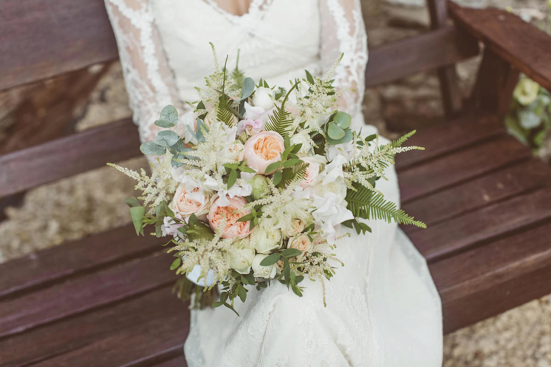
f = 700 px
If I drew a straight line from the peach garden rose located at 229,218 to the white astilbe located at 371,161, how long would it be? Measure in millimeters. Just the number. 231
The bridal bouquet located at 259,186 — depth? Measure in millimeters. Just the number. 983
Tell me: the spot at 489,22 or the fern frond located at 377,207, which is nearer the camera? fern frond located at 377,207
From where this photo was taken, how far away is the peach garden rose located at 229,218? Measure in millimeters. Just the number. 984
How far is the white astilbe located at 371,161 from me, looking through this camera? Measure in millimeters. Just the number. 1041
